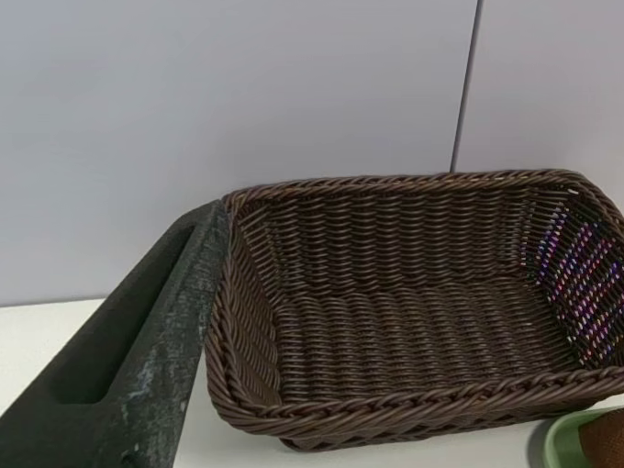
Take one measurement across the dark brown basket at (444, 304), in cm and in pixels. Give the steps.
Actual size: about 18.6 cm
Edges: (430, 176), (459, 430)
Apparent size = sqrt((459 - 430)^2 + (430 - 176)^2) = 256 px
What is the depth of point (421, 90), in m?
0.416
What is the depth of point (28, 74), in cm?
35.7
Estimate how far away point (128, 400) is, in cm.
7.2
